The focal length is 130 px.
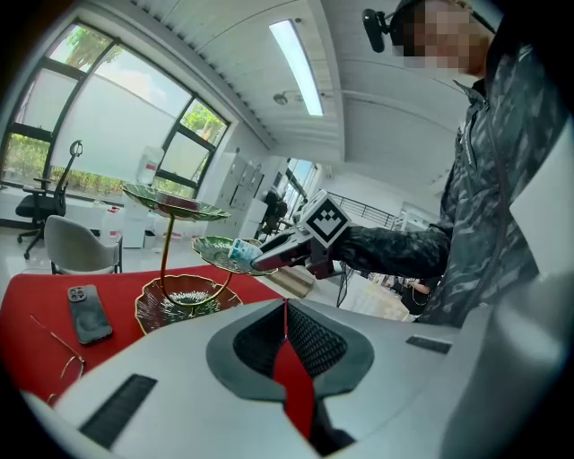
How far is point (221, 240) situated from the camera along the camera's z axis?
0.356 metres

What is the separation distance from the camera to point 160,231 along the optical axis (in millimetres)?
1684

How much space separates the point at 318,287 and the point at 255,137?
3.652m

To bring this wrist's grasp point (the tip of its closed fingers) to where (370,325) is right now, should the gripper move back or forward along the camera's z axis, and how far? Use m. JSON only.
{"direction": "back", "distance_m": 0.040}

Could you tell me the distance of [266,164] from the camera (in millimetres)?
3510

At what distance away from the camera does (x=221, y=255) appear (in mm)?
290

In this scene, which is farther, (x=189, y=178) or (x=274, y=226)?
(x=274, y=226)

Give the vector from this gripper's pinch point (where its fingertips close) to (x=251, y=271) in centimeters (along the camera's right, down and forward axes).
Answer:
(-7.5, 2.3, 14.7)

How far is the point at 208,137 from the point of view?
217.5 centimetres

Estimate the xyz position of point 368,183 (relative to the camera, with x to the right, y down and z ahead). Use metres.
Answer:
(4.498, -2.672, 6.518)

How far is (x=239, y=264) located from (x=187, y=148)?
2899 millimetres

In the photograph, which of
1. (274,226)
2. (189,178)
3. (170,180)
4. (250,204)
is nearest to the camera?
(170,180)

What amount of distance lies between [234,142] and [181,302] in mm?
3096

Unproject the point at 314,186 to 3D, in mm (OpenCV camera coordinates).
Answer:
(1400, -2261, 6368)

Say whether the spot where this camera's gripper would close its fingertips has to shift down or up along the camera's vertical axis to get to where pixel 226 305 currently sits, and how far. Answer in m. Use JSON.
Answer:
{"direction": "down", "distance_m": 0.146}

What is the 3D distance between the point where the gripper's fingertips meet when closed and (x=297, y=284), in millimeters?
2452

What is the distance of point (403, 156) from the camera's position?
1.765 m

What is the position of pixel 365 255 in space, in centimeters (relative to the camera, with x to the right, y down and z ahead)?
(14.2, 4.3, 22.0)

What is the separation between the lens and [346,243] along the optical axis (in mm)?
227

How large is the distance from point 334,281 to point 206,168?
11.761 feet

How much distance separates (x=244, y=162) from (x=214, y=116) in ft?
3.987

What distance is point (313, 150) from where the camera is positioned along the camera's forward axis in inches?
111.75

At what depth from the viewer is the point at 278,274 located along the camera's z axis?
247.8 cm

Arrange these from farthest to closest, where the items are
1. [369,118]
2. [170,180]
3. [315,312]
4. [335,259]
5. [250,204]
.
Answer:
[250,204] > [170,180] > [369,118] > [335,259] > [315,312]

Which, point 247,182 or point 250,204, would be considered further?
point 250,204

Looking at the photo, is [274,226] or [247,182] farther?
[274,226]

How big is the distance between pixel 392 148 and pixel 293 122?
73.89 inches
